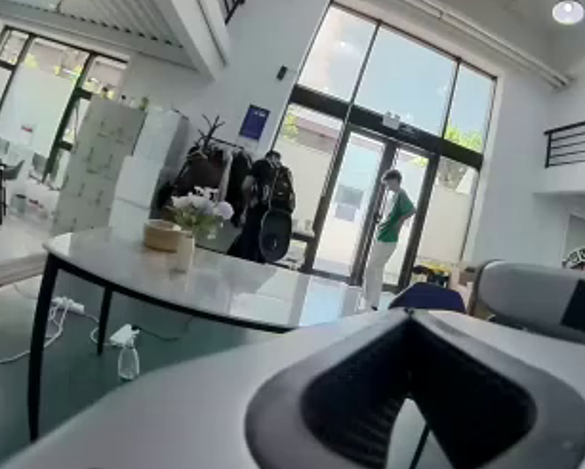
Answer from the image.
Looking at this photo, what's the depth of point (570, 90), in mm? ~3205 mm
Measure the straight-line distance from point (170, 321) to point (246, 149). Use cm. ~247.7 cm
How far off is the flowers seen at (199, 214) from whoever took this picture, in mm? ~1080 mm
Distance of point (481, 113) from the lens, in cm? ~419.3 cm
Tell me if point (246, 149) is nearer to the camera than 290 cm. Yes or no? no
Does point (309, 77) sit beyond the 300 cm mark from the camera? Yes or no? yes
